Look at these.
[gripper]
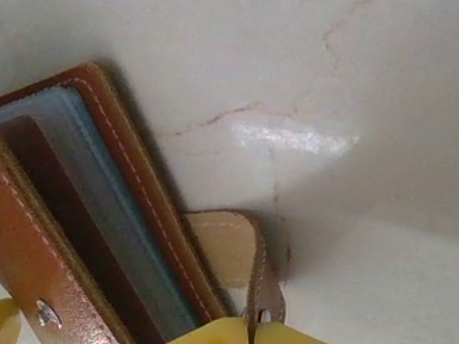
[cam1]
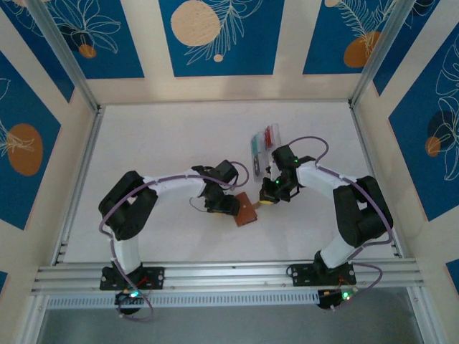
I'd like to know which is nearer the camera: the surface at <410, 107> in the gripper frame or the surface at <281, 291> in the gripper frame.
The surface at <410, 107> in the gripper frame.
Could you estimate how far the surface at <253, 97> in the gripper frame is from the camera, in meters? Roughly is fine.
0.11 meters.
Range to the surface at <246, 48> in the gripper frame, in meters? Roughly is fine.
0.10 meters.
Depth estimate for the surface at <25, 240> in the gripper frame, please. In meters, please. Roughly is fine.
0.14 meters.
